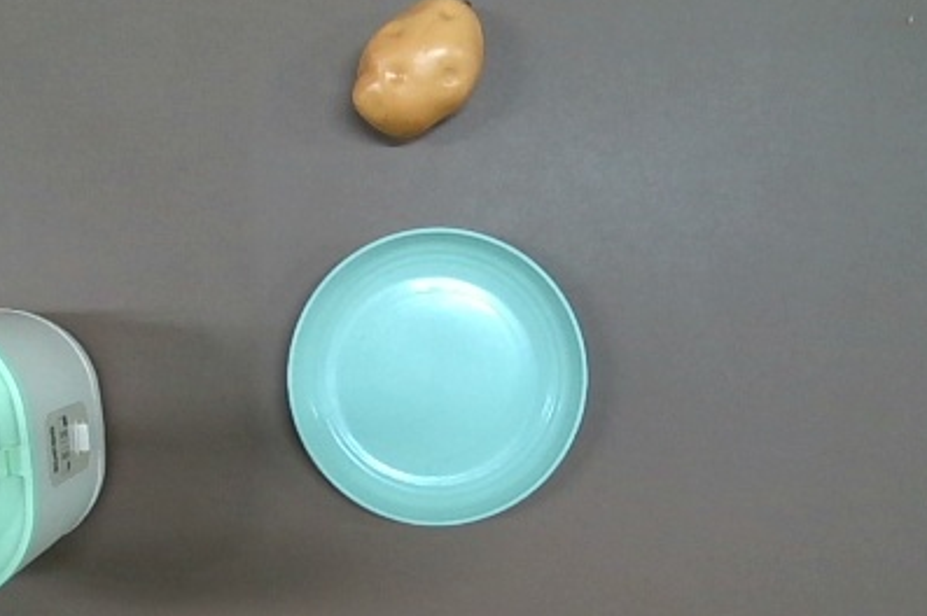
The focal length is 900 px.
<question>Held up at the same distance, which would hide a larger area of the wall behind it, the green plate at pixel (435, 360) or the potato?
Options: the green plate | the potato</question>
<answer>the green plate</answer>
<question>Would the green plate at pixel (435, 360) overhang the gripper less than the potato does?
Options: no | yes</question>
<answer>no</answer>
